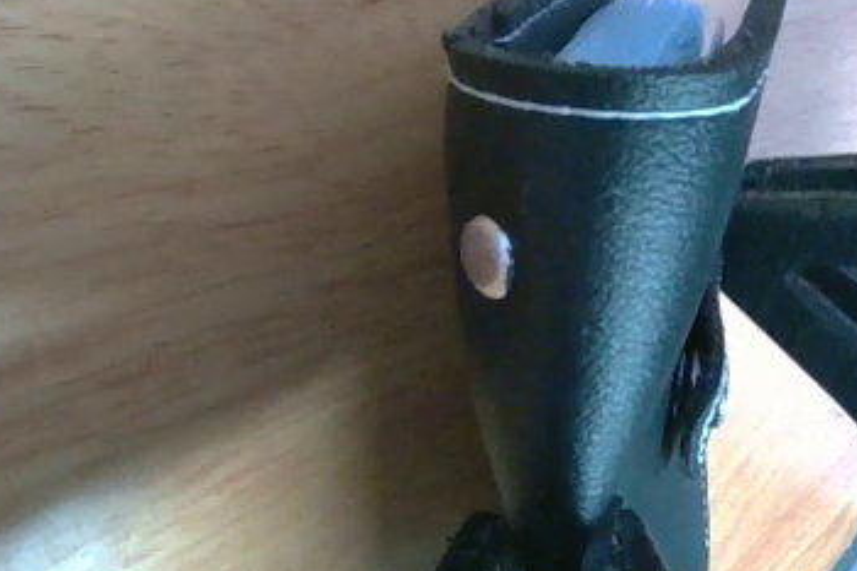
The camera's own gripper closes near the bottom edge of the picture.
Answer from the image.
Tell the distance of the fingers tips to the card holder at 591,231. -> The straight-line distance between the gripper tips and the card holder at 591,231 is 38 millimeters.
